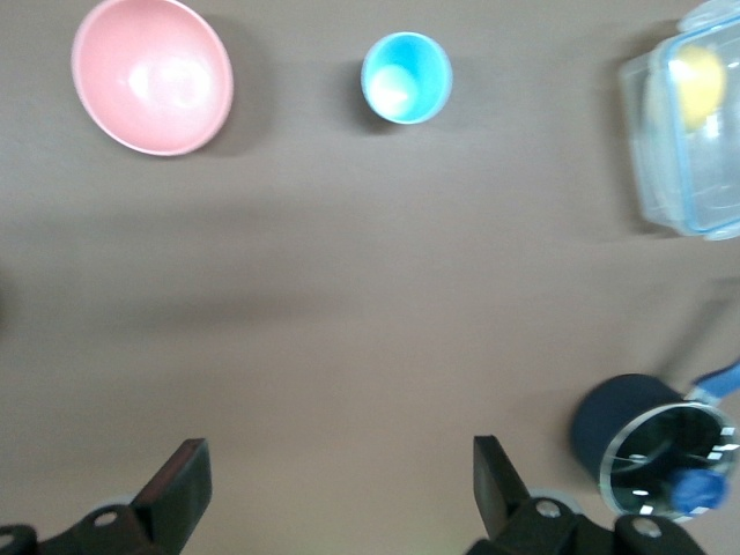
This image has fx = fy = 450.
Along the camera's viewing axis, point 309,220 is 19.7 inches out.
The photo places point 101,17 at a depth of 15.3 inches.
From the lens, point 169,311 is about 20.2 inches away.
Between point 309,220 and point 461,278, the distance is 7.6 inches.
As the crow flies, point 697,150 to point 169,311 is 24.9 inches.
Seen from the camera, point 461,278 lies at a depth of 21.1 inches.
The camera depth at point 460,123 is 19.2 inches.
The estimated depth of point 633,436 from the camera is 21.9 inches.
